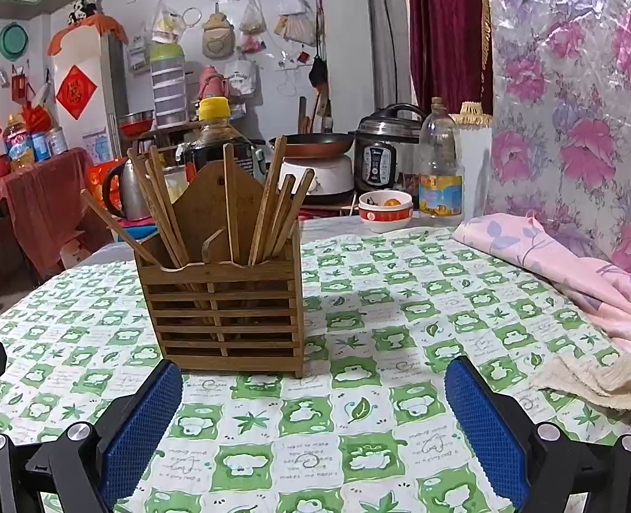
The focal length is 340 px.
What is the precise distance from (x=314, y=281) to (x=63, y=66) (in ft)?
8.947

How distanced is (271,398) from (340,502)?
0.394 feet

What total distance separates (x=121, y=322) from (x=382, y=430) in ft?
1.206

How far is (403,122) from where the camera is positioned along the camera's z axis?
898 millimetres

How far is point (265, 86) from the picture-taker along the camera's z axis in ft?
7.239

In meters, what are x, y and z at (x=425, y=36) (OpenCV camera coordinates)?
(0.354, -0.713, 0.872)

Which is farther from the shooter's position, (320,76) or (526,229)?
(320,76)

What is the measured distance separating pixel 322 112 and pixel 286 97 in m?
0.306

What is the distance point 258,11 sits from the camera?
192.7cm

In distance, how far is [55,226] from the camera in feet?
4.976

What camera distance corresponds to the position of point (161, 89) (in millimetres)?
1859

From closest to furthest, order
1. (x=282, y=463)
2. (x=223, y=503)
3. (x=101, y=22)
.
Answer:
(x=223, y=503)
(x=282, y=463)
(x=101, y=22)

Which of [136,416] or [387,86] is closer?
[136,416]

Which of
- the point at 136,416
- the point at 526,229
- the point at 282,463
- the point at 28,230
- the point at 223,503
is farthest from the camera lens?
the point at 28,230

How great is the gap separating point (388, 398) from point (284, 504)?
126 millimetres

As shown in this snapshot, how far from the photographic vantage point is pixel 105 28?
1.673m

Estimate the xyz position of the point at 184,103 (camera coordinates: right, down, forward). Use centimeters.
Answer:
(-87.6, -103.5, 195.9)

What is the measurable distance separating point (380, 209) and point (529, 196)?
12.02 inches

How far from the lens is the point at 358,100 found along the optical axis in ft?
6.859

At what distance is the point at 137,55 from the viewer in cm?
199.8

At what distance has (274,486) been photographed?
187 mm

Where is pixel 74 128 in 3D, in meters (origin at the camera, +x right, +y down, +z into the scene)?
(-1.840, -1.006, 1.946)

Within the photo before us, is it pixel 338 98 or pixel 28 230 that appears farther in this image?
pixel 338 98
